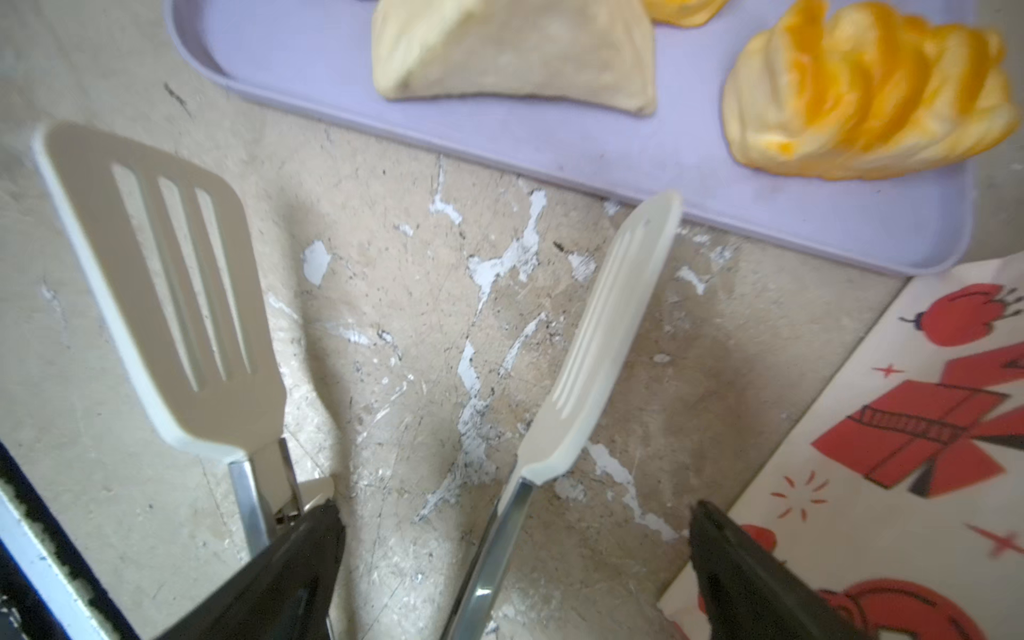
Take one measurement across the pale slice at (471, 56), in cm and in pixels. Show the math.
Actual span ≈ 12.8 cm
Edge pixels: (372, 56), (653, 56)
Span in pixels = 653 − 372 = 281 px
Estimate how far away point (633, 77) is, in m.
0.164
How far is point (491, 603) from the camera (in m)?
0.113
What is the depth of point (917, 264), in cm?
18.4
